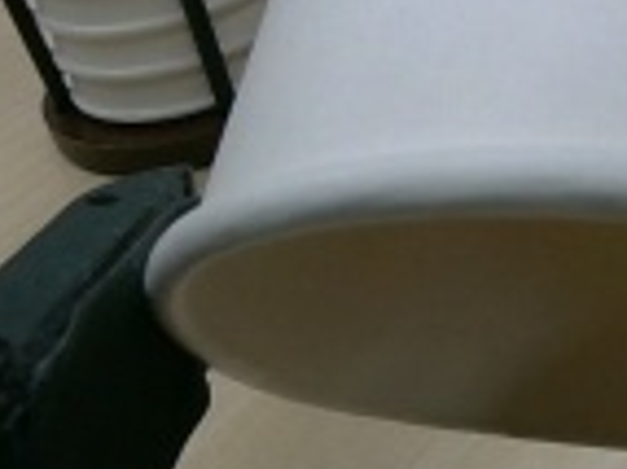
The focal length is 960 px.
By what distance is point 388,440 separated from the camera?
20.7 centimetres

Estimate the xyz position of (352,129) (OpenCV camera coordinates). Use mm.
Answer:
(3, -7, 61)

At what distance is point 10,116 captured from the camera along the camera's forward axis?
373mm

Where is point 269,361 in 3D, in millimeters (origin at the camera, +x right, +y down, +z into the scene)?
(-3, 11, 88)

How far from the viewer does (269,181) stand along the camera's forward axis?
6.5cm

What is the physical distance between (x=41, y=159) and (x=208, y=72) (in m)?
0.077

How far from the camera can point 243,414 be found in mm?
225

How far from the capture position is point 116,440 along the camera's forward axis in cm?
8.4

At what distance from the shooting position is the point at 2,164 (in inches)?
13.58

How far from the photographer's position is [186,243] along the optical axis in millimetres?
72

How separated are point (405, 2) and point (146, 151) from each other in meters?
0.249

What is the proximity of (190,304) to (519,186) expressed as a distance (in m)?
0.033

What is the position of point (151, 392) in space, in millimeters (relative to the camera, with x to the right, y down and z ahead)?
(-14, 14, 90)

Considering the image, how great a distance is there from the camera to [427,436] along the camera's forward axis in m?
0.205

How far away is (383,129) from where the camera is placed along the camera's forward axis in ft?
0.197
